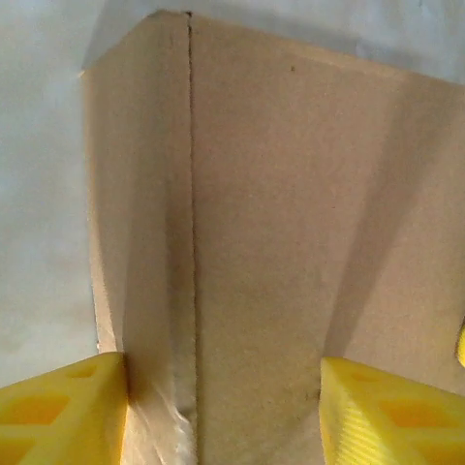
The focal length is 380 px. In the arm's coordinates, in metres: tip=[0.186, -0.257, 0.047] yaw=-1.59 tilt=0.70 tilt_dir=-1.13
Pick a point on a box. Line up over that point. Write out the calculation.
Box: pixel (304, 214)
Spot straight below the gripper: (223, 374)
Error right in the picture ~ 0.011 m
Error up in the picture ~ 0.040 m
Picture right, in the arm's axes = (cos(yaw), sin(yaw)) = (cos(-1.59), sin(-1.59)) = (-0.019, -1.000)
Picture up, in the arm's axes = (-sin(yaw), cos(yaw)) = (1.000, -0.019)
Move = error right * picture right + error up * picture up = 0.011 * (-0.019, -1.000) + 0.040 * (1.000, -0.019) = (0.040, -0.012) m
Target = tip + move = (0.186, -0.257) + (0.040, -0.012) = (0.226, -0.269) m
Length of the move = sqrt(0.040**2 + (-0.012)**2) = 0.042 m
Lined up before moving (within 0.02 m)? 0.042 >= 0.02, so no
